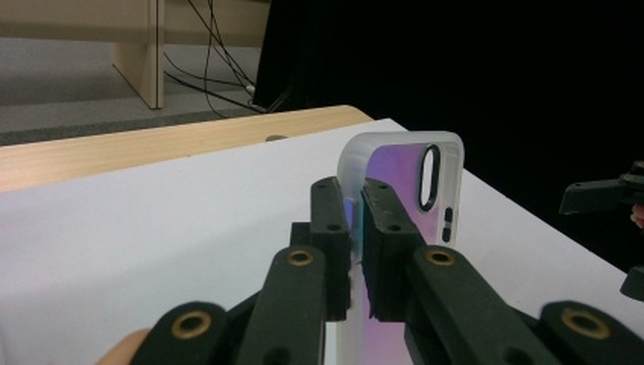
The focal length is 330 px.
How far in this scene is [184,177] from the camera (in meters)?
0.35

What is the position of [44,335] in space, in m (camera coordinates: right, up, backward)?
(-0.167, -0.092, -0.198)

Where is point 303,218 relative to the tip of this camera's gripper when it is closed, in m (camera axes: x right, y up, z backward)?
(-0.029, -0.031, -0.239)

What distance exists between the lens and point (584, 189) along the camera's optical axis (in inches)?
9.50

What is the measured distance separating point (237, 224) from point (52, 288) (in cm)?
14.3

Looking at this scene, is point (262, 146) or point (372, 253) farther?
point (262, 146)

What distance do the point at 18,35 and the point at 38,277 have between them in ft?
4.64

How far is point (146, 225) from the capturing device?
284 millimetres

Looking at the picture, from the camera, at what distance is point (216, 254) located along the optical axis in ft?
0.93

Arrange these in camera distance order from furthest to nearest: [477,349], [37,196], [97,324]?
[37,196], [97,324], [477,349]

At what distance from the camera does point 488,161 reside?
105.0cm

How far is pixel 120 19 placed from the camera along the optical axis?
1304mm

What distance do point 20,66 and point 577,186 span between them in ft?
7.15

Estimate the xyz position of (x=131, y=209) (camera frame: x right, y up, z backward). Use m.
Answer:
(-0.169, -0.024, -0.293)

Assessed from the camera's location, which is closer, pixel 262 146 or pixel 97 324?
pixel 97 324

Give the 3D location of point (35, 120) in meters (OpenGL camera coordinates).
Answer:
(-1.140, 0.246, -1.307)

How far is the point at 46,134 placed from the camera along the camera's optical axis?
1.26 meters

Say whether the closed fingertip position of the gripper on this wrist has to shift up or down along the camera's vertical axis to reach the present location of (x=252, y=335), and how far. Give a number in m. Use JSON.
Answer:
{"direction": "down", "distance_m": 0.017}

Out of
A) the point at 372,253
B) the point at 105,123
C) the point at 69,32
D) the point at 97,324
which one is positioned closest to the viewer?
the point at 372,253

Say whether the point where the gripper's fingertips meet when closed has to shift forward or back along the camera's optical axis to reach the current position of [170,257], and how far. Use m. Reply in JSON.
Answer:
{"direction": "forward", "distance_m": 0.153}

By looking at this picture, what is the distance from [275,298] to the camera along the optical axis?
0.199 ft

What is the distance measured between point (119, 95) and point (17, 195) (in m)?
1.62

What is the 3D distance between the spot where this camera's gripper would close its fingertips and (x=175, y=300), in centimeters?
18.9

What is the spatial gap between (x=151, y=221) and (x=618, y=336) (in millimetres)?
308

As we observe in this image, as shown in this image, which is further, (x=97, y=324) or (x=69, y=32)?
(x=69, y=32)

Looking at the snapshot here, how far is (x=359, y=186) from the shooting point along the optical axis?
11.9cm

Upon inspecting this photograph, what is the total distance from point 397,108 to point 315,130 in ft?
2.51
